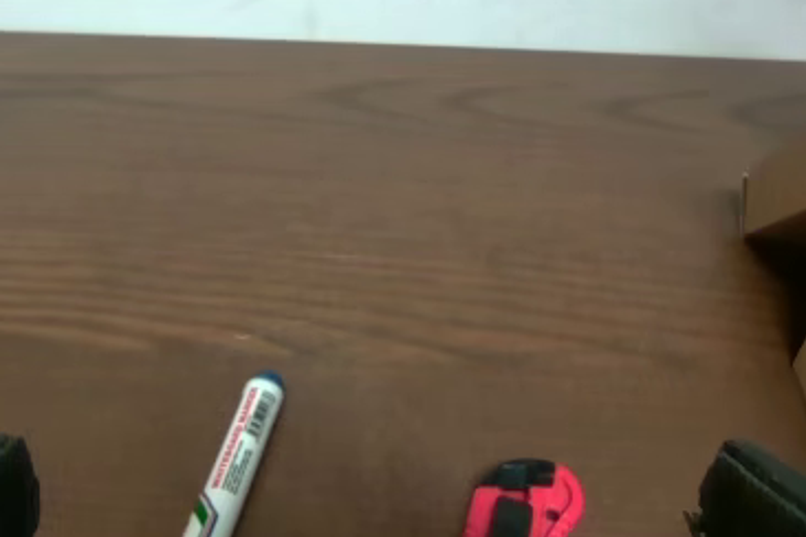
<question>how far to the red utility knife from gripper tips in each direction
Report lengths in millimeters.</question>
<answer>Right 56 millimetres, then down 122 millimetres, then forward 106 millimetres</answer>
